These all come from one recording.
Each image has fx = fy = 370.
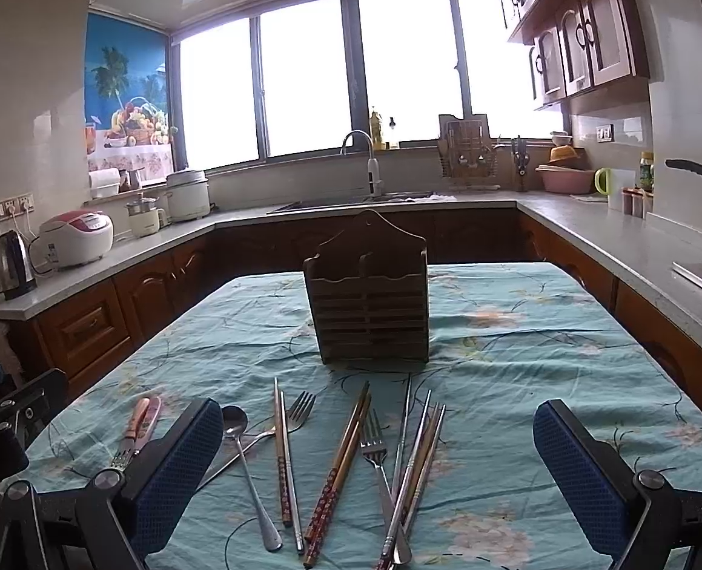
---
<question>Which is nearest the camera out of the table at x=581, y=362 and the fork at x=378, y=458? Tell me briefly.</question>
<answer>Closer: the fork</answer>
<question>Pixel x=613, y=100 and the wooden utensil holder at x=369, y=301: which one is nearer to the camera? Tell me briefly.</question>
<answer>The wooden utensil holder at x=369, y=301, it seems.</answer>
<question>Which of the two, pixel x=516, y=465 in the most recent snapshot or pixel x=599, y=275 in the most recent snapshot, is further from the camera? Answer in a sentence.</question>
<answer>I'd go with pixel x=599, y=275 in the most recent snapshot.</answer>
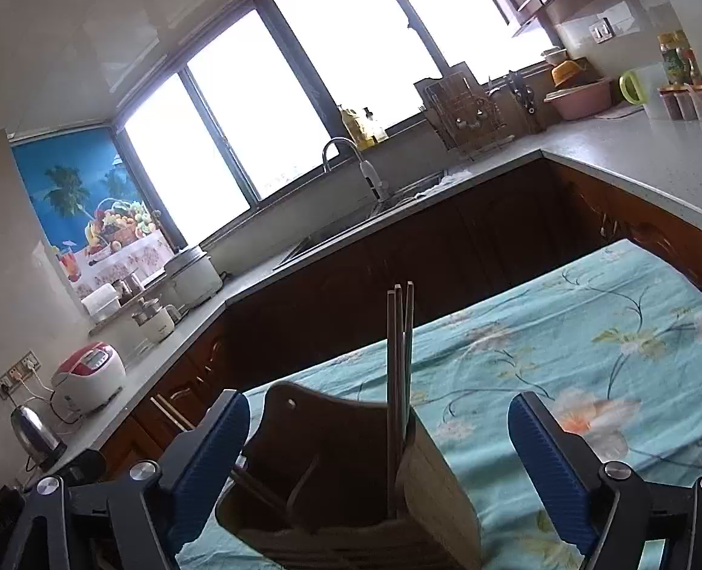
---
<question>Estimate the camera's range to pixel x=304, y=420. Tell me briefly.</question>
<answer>About 21.5 centimetres.</answer>
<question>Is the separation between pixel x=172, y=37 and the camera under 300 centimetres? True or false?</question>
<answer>True</answer>
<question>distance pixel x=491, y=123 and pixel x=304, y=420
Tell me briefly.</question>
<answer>143.3 centimetres</answer>
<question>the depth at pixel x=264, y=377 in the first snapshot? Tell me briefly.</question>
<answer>Looks like 42.9 centimetres.</answer>
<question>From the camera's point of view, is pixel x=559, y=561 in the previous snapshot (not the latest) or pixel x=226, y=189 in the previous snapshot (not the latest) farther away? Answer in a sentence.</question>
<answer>Pixel x=226, y=189 in the previous snapshot (not the latest) lies farther out.</answer>
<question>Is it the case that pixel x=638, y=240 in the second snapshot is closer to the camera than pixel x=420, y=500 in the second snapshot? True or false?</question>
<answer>False</answer>
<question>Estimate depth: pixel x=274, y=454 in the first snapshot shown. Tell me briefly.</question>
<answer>About 30.5 centimetres from the camera.</answer>
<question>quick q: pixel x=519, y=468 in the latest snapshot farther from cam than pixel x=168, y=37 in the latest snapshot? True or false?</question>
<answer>False</answer>
